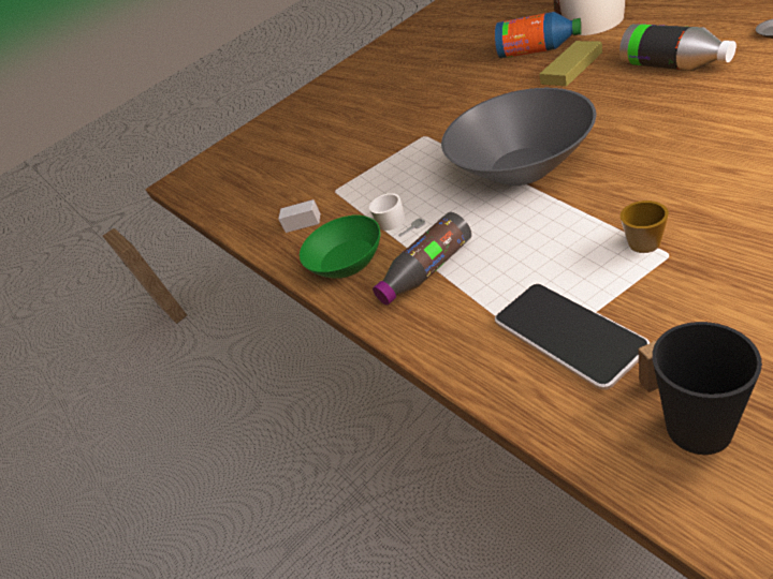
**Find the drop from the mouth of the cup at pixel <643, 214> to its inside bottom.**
Approximately 38 millimeters

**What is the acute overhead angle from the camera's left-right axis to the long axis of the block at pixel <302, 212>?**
Approximately 0 deg

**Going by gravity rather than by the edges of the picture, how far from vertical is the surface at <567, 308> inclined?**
Approximately 90 deg

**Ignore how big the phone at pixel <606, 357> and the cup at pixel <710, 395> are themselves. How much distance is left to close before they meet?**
Approximately 56 millimeters

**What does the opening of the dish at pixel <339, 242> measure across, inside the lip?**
Approximately 123 millimeters

